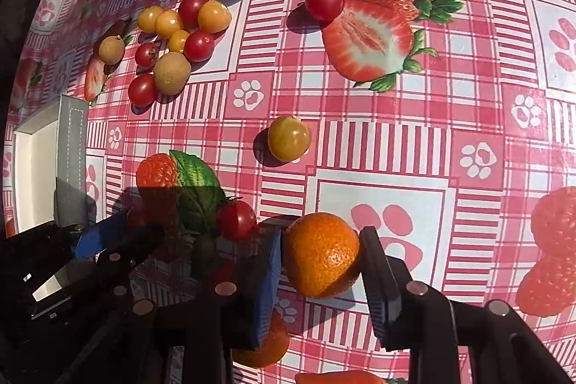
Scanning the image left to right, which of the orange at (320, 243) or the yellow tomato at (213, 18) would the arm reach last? The orange.
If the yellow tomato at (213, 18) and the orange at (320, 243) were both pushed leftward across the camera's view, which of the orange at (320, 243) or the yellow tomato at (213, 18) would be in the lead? The yellow tomato.
